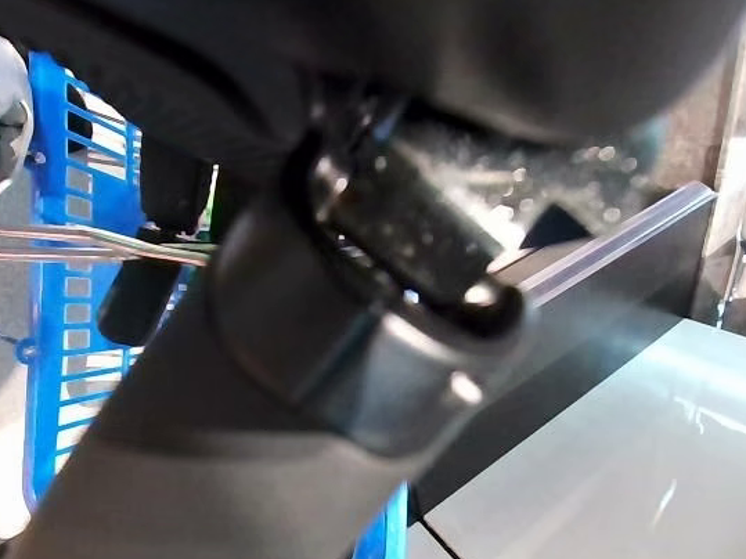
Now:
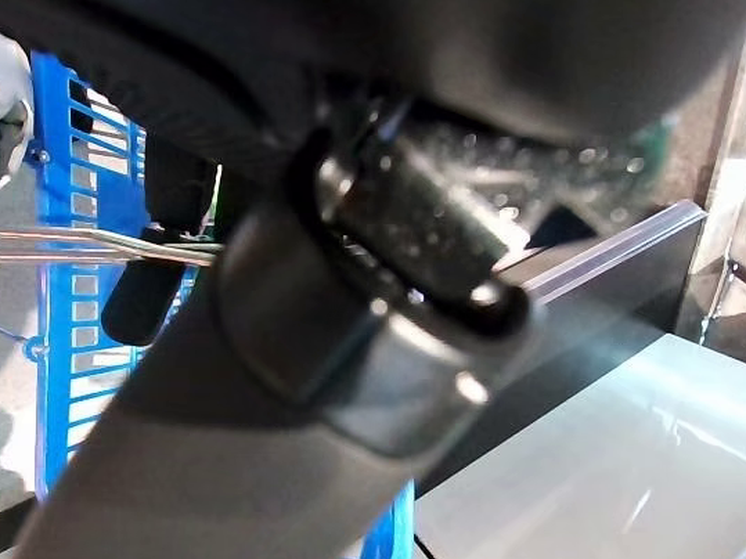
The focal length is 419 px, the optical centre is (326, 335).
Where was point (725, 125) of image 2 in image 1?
[729, 103]
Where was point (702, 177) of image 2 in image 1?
[709, 158]
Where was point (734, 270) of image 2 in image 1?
out of view
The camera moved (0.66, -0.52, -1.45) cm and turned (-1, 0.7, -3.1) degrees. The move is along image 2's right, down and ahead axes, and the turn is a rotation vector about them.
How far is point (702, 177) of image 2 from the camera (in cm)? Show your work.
In image 1: (709, 158)
Lens distortion: small
Without the rotation = (709, 158) rotated by (1, -0.7, 3.1) degrees = (711, 172)
Parallax in x = 711 − 702 = 9 px, too small to triangulate
Estimated depth ≈ 82.3 cm
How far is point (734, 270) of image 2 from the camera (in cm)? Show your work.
In image 1: out of view, so can't triangulate
Estimated depth ≈ 97.2 cm
